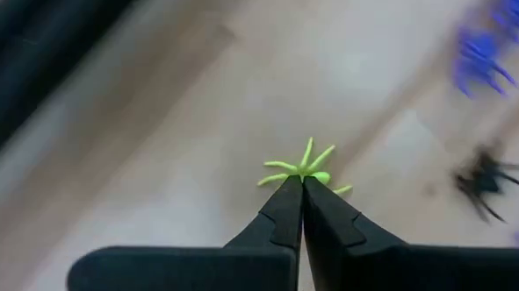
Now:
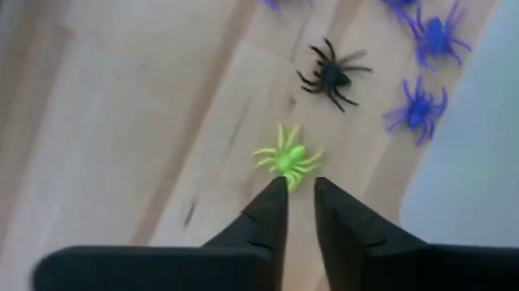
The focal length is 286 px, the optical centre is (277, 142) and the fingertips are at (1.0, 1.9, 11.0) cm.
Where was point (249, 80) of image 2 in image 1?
[396, 154]
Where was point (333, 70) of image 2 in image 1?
[489, 174]
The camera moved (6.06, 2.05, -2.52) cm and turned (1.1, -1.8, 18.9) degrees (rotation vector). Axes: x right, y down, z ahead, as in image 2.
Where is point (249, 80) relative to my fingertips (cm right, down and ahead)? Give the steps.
In image 1: (396, 154)
Lens distortion: small
Corrected for the turn = (396, 154) rotated by (-1.1, 1.8, -18.9) degrees = (405, 118)
Shift in x = 405 − 249 = 156 px
Pixels from centre = 405 − 277 = 128 px
Depth = (focal length × move right − pixels from centre × move ahead) ÷ shift = (286 × 6.06 − 128 × (-2.52)) ÷ 156 = (1733.16 − (-322.56)) ÷ 156 = 2055.72 ÷ 156 = 13.2 cm
Right of the camera = (x − centre x) × depth ÷ focal length = (249 − 277) × 13.2 ÷ 286 = -1.3 cm
Down from the camera = (y − centre y) × depth ÷ focal length = (80 − 142) × 13.2 ÷ 286 = -2.9 cm
Offset = (right, down, depth) − fingertips = (-1.3, -2.9, 13.2) − (1.0, 1.9, 11.0) = (-2.3, -4.8, 2.2) cm
Between the fingers? no
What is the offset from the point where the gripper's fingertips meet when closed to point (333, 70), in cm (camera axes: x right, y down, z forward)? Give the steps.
In image 1: (489, 174)
Lens distortion: small
Corrected for the turn = (489, 174) rotated by (-1.1, 1.8, -18.9) degrees = (503, 107)
Shift in x = 503 − 333 = 170 px
Pixels from centre = 503 − 277 = 226 px
Depth = (focal length × move right − pixels from centre × move ahead) ÷ shift = (286 × 6.06 − 226 × (-2.52)) ÷ 170 = (1733.16 − (-569.52)) ÷ 170 = 2302.68 ÷ 170 = 13.5 cm
Right of the camera = (x − centre x) × depth ÷ focal length = (333 − 277) × 13.5 ÷ 286 = 2.6 cm
Down from the camera = (y − centre y) × depth ÷ focal length = (70 − 142) × 13.5 ÷ 286 = -3.4 cm
Offset = (right, down, depth) − fingertips = (2.6, -3.4, 13.5) − (1.0, 1.9, 11.0) = (1.6, -5.3, 2.5) cm
Between the fingers? no
